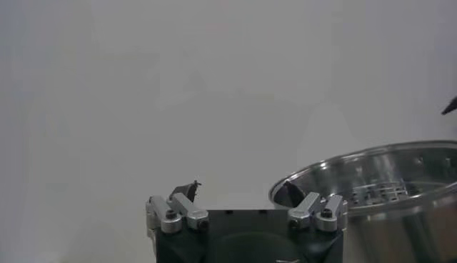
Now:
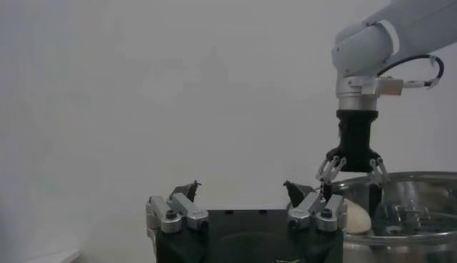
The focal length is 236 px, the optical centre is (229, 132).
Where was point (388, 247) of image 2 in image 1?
[368, 216]
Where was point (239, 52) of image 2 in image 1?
[211, 41]
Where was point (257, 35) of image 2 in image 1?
[228, 22]
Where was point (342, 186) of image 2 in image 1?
[323, 166]
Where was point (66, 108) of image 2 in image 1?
[31, 112]
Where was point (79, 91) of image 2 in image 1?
[44, 93]
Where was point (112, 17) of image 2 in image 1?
[72, 11]
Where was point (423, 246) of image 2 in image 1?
[399, 211]
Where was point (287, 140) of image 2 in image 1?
[266, 126]
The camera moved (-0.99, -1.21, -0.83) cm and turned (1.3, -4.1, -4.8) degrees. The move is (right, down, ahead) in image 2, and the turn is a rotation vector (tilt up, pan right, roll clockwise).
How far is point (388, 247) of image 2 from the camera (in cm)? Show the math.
In image 1: (368, 216)
Lens distortion: small
Without the rotation = (368, 216) rotated by (-1.3, 4.1, 4.8) degrees = (385, 239)
Shift in y = 239 - 247 = -8 px, too small to triangulate
Depth ≈ 22.9 cm
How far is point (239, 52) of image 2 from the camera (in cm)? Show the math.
In image 1: (211, 41)
Lens distortion: small
Without the rotation = (211, 41) rotated by (-1.3, 4.1, 4.8) degrees = (235, 47)
Shift in y = 47 - 52 = -5 px, too small to triangulate
Depth ≈ 62.6 cm
